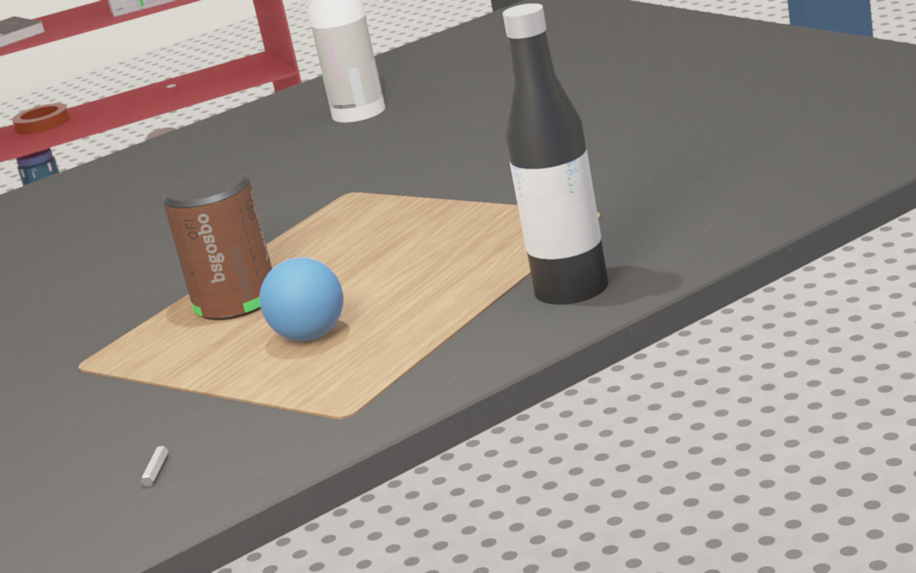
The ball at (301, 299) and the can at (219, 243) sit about 12 centimetres from each other.
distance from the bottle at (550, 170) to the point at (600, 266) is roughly 10 centimetres
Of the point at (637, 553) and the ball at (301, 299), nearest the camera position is the ball at (301, 299).
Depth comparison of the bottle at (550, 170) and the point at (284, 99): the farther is the point at (284, 99).
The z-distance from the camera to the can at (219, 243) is 136 centimetres.
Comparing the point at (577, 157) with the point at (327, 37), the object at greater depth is the point at (327, 37).
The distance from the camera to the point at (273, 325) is 130 centimetres.
